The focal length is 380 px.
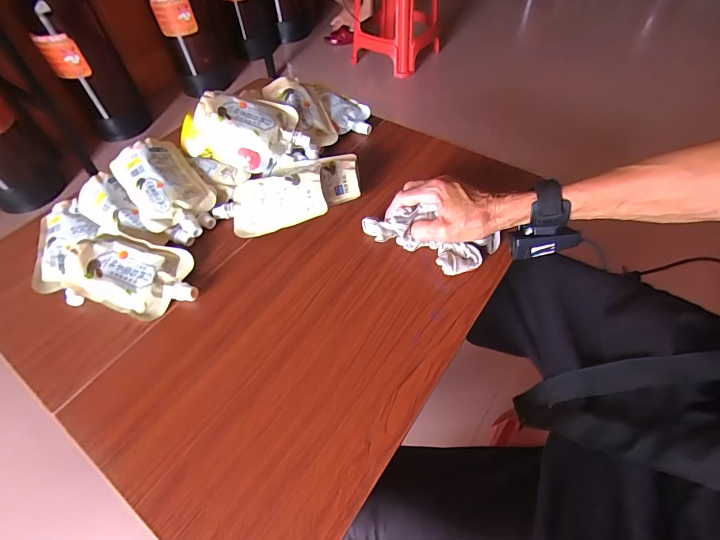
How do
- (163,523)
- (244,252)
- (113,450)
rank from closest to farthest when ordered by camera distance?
(163,523)
(113,450)
(244,252)

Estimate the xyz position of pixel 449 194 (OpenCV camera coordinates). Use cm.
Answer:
(9.7, -8.3, 41.5)

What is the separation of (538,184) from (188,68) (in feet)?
6.103

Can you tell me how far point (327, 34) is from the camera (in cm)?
220.5

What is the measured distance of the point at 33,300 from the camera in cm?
45.0

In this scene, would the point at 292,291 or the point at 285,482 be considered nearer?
the point at 285,482

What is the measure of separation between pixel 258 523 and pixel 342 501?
0.225 feet

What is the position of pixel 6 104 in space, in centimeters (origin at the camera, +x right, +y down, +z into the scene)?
(-114.2, -53.6, 123.2)

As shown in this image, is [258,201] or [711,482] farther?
[258,201]

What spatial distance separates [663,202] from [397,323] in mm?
274

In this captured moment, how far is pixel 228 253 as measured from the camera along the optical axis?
1.571ft

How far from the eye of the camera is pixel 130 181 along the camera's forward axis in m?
0.491

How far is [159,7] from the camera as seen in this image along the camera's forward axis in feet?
5.019

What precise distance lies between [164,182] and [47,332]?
0.710ft

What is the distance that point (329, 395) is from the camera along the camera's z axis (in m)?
0.366

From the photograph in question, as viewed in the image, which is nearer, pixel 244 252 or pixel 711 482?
pixel 711 482

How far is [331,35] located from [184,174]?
2.082 metres

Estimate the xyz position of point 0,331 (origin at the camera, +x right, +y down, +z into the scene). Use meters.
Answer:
(-0.405, 0.069, 0.430)

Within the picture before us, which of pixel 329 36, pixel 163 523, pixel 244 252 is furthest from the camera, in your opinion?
pixel 329 36

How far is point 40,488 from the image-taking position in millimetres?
812

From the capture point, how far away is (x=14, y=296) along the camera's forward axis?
45.5cm

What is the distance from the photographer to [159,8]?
1.528 metres

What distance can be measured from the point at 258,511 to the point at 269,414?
0.078 m
